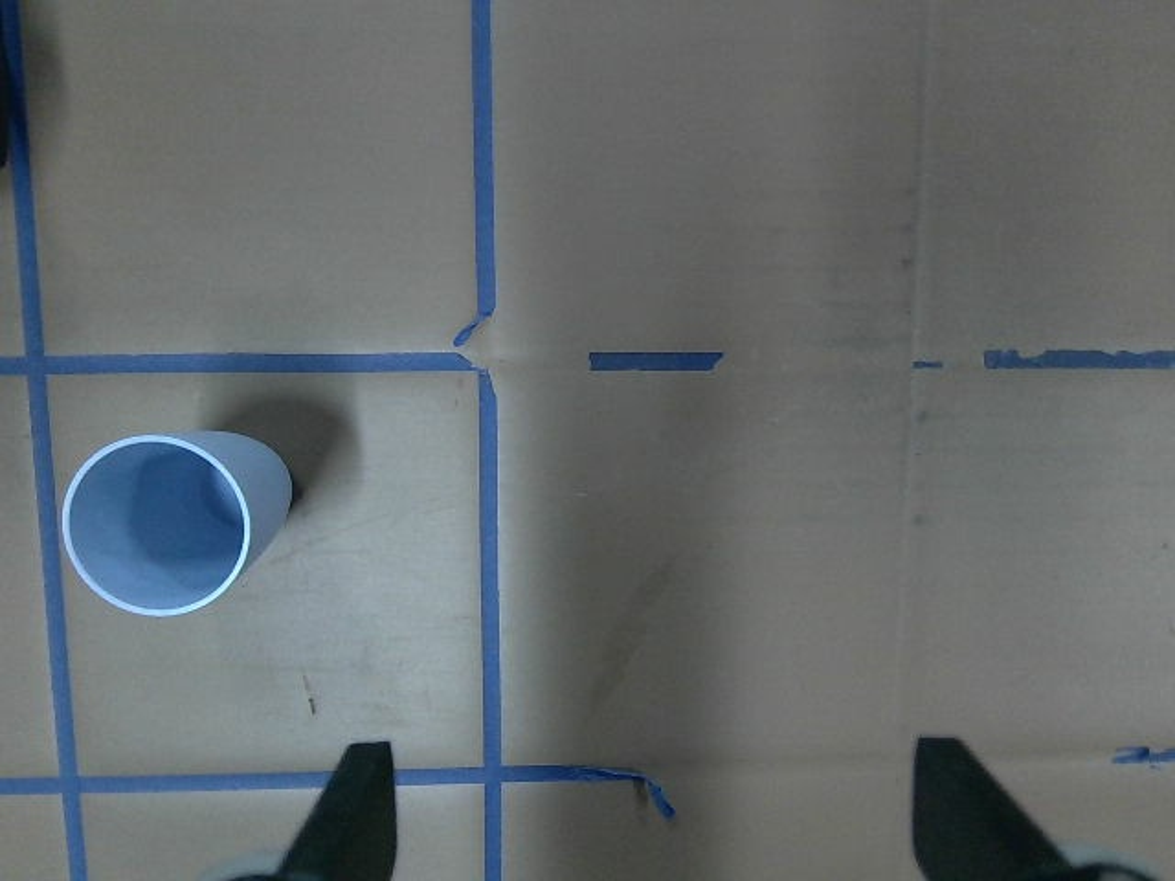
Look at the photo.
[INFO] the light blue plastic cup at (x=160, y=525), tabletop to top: 102 mm
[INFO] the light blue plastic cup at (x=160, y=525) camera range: 427 mm
